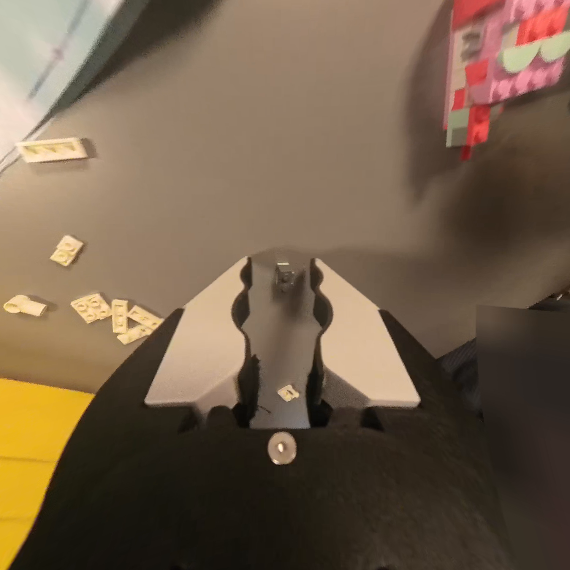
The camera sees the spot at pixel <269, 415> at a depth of 23.9 centimetres.
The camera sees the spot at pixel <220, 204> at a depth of 13.7 centimetres.
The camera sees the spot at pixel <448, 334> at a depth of 22.9 centimetres.
